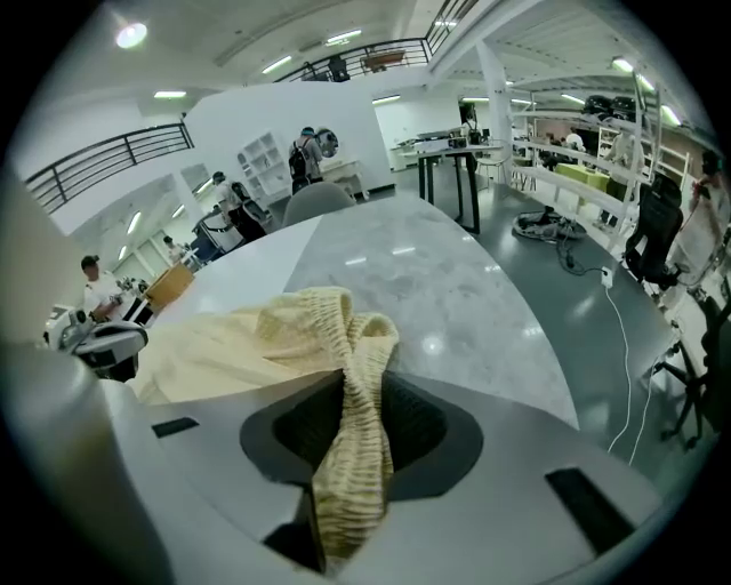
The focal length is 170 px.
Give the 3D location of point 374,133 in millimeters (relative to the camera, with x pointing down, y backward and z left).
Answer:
(-2864, -2540, -158)

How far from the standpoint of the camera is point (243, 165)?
267.2cm

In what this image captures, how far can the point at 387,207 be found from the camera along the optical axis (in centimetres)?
33.7

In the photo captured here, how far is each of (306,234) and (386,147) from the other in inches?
232.82

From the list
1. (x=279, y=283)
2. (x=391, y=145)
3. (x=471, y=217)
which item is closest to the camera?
(x=279, y=283)

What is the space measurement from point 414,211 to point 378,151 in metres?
3.48

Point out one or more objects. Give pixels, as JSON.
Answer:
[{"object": "ribbed waistband", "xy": [343, 343]}]

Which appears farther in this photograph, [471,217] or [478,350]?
[471,217]

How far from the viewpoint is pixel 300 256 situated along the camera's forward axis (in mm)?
289

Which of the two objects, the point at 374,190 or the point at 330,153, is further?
the point at 374,190

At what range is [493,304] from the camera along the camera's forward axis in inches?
4.81

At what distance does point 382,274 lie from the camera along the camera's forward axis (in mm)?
190

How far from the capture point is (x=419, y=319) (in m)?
0.14

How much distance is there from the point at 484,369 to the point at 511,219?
210.8 centimetres

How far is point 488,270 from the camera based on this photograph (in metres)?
0.15

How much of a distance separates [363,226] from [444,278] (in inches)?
7.44

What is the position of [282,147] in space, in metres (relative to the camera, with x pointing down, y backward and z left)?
(-2.684, -2.563, 1.584)

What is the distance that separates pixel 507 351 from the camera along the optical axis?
0.311ft
